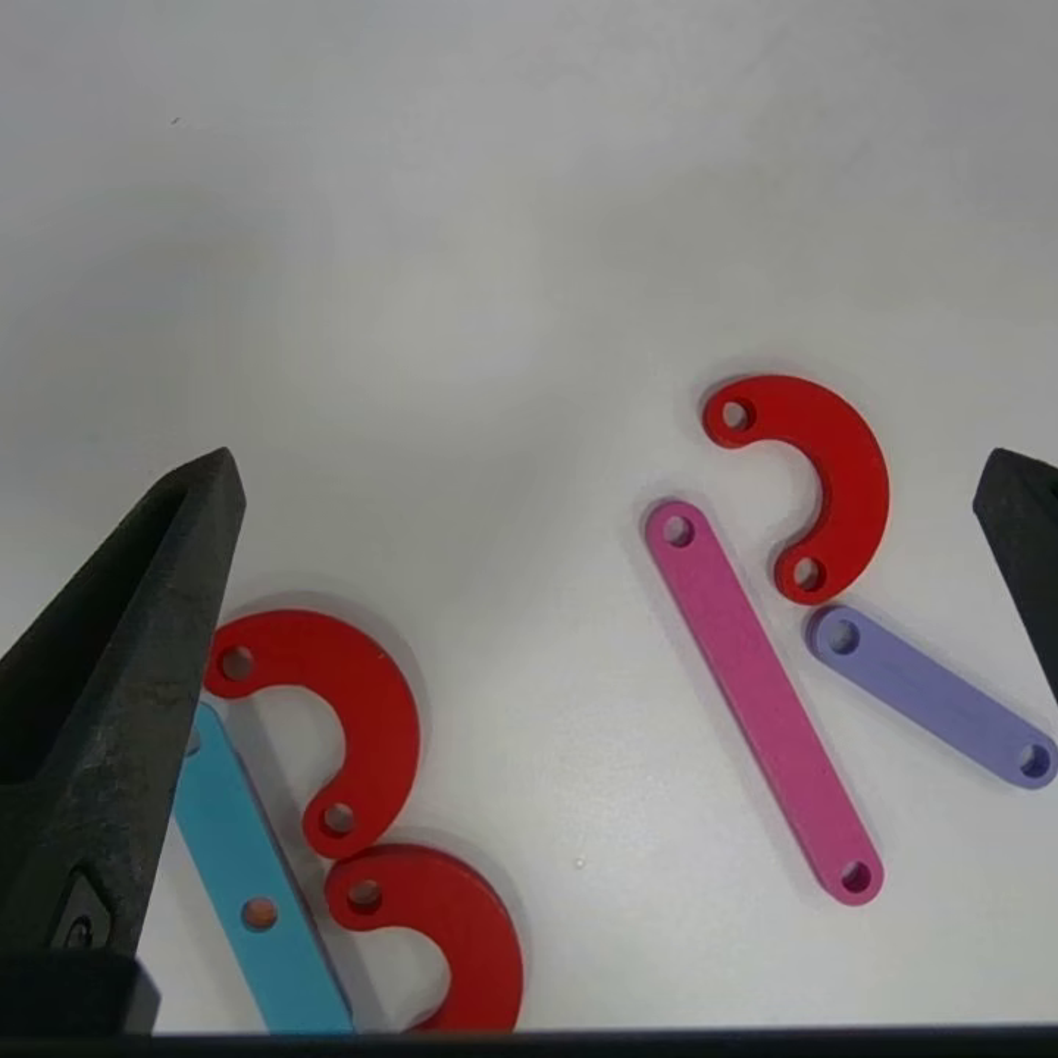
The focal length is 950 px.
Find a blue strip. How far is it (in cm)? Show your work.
Position in the image: (216, 805)
Endpoints: (209, 896), (283, 863)
Size in the image = √((283 - 209)² + (896 - 863)²) = 81 px
True size ≈ 2.1 cm
Depth = focal length · true size / size in the image = 950 · 2.1 / 81 = 24.6 cm
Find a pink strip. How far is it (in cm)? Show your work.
Position in the image: (679, 538)
Endpoints: (662, 503), (865, 901)
Size in the image = √((865 - 662)² + (901 - 503)²) = 447 px
True size ≈ 13.2 cm
Depth = focal length · true size / size in the image = 950 · 13.2 / 447 = 28.1 cm
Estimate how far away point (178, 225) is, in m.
0.262
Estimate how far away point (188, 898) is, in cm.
25.7
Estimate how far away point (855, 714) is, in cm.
28.2
